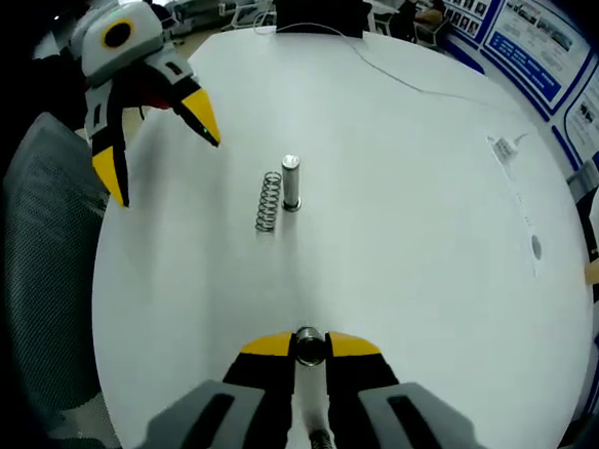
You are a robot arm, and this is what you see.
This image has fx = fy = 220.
Which has more distance from the camera: the spot at <471, 159> or the stiff pin at <308, 341>?
A: the stiff pin at <308, 341>
B: the spot at <471, 159>

B

If you measured straight from the stiff pin at <308, 341> to the spot at <236, 207> with a ruler, what would you get?
A: 8.3 centimetres
B: 12.6 centimetres

B

How long would a straight line from the spot at <278, 162> to the spot at <474, 231> be?
A: 34.9 centimetres
B: 22.4 centimetres
C: 54.6 centimetres

B

Work out which of the spot at <474, 231> and the spot at <366, 108> is closer to the camera.
A: the spot at <366, 108>
B: the spot at <474, 231>

B

